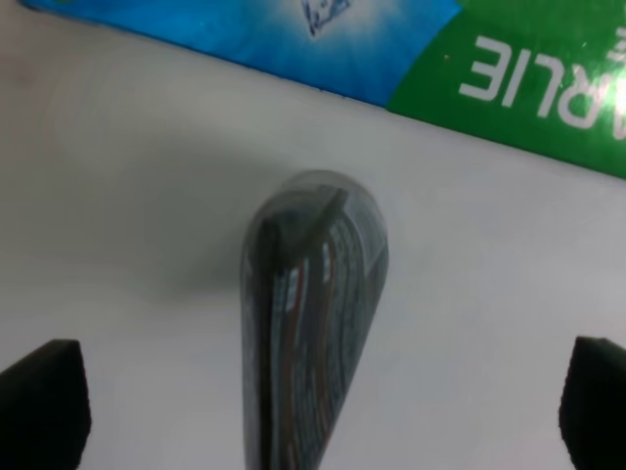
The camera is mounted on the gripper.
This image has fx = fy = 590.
The distance from the camera to the surface at (202, 132) is 218 mm.
Of the surface at (214, 318) and the surface at (578, 151), the camera is farther from the surface at (214, 318).
distance from the surface at (537, 198) to the surface at (580, 400) is roughly 112 mm
The surface at (34, 327) sits 246 mm from the camera.
The surface at (537, 198) has a depth from the camera of 214 mm.
In this image, the depth of the surface at (543, 239) is roughly 217 mm.
The distance between the lens and the surface at (580, 400) is 115 mm.
